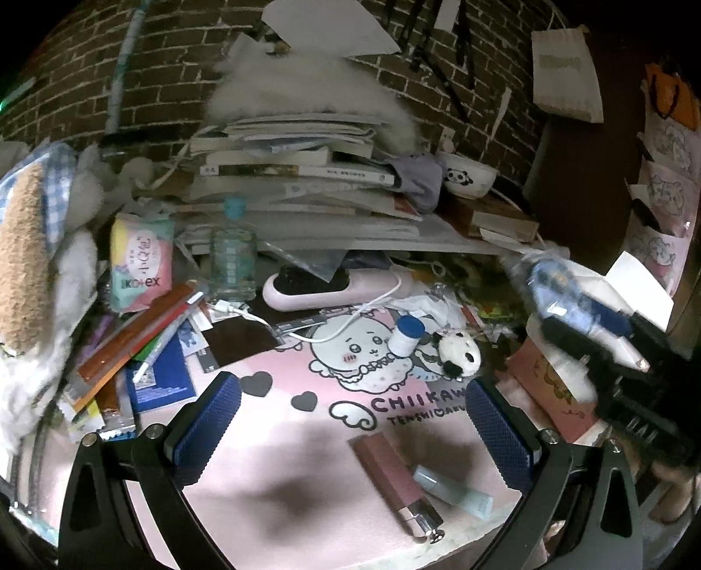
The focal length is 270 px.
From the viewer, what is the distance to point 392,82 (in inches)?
18.71

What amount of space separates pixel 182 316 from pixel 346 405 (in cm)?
17.4

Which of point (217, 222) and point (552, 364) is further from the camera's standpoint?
point (217, 222)

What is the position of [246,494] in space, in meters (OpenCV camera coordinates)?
(-0.068, 0.127, 0.131)

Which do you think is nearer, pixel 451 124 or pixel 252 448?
pixel 252 448

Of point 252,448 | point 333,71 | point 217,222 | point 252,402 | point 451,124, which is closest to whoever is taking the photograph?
point 252,448

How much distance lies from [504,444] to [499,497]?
0.538ft

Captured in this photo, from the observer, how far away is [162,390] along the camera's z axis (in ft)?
0.550

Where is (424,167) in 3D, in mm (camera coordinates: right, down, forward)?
(112, -198, 360)

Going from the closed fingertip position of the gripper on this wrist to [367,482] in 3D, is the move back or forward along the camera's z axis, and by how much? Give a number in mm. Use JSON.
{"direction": "forward", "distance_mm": 30}

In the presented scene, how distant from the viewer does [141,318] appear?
0.193 metres

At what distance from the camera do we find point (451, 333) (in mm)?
282

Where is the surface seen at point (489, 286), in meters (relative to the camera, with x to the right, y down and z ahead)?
(0.247, -0.022, 0.434)

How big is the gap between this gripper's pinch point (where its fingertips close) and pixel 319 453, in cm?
9.0

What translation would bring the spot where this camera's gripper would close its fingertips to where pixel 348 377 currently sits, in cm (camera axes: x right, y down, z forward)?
(-0.1, 3.6, 10.8)

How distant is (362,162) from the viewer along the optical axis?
371 millimetres

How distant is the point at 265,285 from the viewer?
0.895 feet

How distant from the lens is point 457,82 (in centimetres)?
48.8

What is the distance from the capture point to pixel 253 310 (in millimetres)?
271

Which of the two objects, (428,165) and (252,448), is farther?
(428,165)

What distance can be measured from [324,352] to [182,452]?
0.200m

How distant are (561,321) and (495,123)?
0.742 m

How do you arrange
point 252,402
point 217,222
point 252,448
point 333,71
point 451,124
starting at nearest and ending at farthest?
point 252,448
point 252,402
point 217,222
point 333,71
point 451,124

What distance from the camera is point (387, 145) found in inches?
16.11

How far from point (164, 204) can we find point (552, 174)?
0.964 metres

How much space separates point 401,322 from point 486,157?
67.3cm

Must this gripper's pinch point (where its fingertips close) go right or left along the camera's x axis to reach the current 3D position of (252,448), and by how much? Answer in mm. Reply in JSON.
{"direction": "left", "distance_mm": 69}
